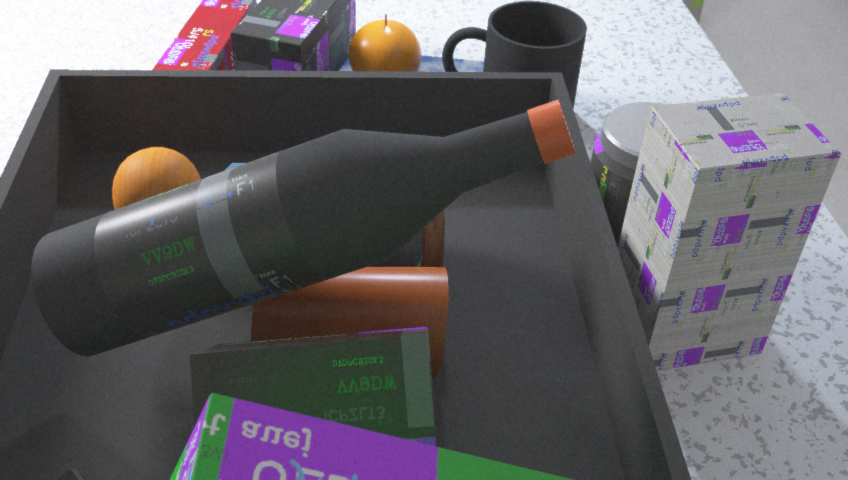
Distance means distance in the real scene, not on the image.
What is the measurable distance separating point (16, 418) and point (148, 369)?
0.081m

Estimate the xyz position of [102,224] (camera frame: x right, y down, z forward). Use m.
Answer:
(-0.178, -0.009, 0.530)

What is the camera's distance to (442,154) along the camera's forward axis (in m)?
0.503

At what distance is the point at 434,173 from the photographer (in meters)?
0.500

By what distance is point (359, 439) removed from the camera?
35.1cm

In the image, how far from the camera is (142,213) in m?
0.523

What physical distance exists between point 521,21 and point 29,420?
20.25 inches

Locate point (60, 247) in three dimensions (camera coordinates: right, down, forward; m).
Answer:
(-0.201, 0.004, 0.530)

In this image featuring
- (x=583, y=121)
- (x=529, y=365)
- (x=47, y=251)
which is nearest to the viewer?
(x=47, y=251)

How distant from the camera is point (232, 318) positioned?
64.4 cm

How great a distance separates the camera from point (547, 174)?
77.9 centimetres

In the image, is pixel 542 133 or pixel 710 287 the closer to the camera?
pixel 542 133

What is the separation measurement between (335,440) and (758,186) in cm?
30.8

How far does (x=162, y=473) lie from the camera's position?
548mm

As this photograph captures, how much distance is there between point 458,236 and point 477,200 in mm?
47

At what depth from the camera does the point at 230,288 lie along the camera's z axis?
515 mm

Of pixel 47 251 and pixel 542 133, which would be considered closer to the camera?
pixel 542 133

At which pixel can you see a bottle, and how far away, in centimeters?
(270,227), 49.8 centimeters
